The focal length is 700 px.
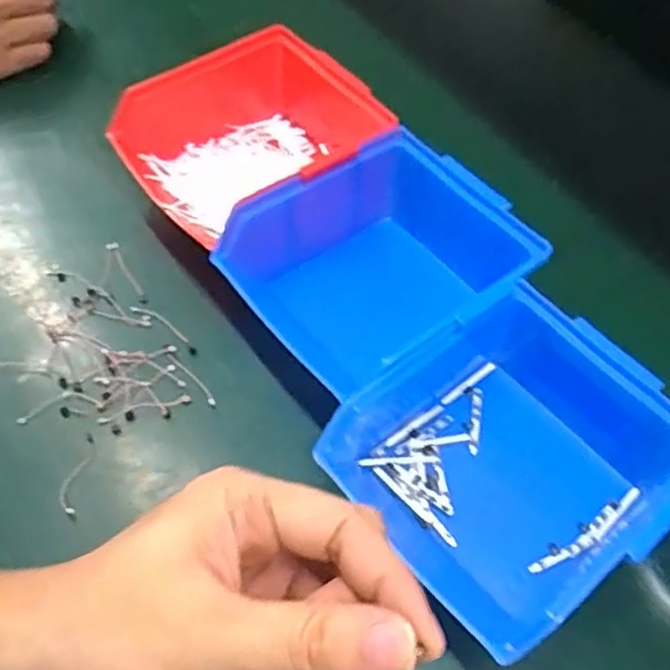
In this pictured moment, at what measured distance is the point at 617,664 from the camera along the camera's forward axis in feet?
1.016

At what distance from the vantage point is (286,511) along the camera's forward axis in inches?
8.71

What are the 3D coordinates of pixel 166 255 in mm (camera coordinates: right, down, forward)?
(-103, -48, 430)

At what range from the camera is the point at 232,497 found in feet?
0.739

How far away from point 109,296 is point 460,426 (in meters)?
0.213

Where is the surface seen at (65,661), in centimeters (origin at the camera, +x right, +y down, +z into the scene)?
(-7.8, 9.4, 19.8)

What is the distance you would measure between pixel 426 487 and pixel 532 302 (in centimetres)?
10.5

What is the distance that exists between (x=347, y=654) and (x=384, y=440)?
0.170 metres

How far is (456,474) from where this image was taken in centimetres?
35.5

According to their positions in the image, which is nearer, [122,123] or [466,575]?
[466,575]

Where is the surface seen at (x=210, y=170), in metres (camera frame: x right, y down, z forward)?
(-0.079, -0.105, 0.455)

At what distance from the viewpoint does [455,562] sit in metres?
0.327

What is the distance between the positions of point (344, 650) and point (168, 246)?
0.296 meters

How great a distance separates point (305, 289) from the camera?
16.58 inches

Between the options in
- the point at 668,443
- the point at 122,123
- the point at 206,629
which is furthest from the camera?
the point at 122,123

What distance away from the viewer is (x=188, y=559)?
0.690 feet

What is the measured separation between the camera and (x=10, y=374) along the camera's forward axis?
1.230ft

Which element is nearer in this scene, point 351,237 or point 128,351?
point 128,351

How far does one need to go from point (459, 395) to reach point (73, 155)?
0.304 metres

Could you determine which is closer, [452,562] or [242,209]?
[452,562]

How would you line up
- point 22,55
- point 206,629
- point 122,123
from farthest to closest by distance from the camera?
point 22,55 → point 122,123 → point 206,629

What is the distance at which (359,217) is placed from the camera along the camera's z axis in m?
0.444

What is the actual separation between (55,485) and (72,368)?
0.215 feet
